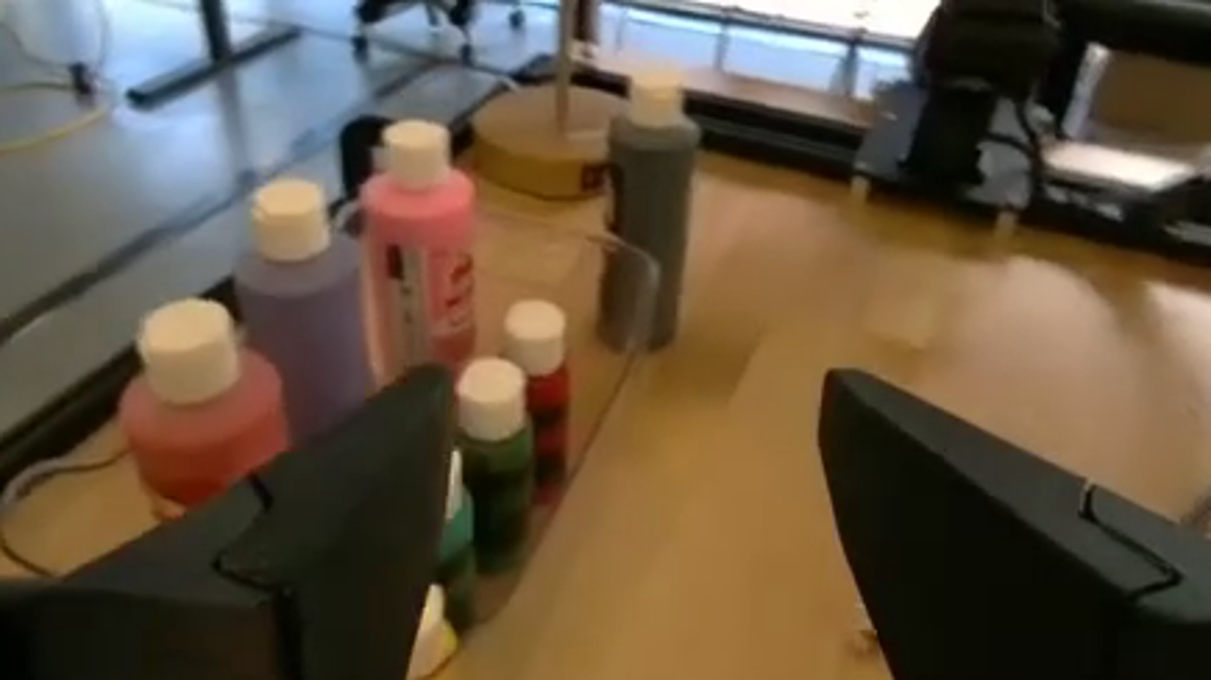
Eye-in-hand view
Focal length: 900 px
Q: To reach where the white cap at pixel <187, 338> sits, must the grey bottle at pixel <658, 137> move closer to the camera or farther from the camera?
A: closer
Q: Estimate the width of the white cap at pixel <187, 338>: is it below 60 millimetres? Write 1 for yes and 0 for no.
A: 1
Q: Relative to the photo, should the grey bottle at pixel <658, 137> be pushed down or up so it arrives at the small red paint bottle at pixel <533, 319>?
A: down
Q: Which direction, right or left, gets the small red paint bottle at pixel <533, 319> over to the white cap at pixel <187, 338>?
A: left
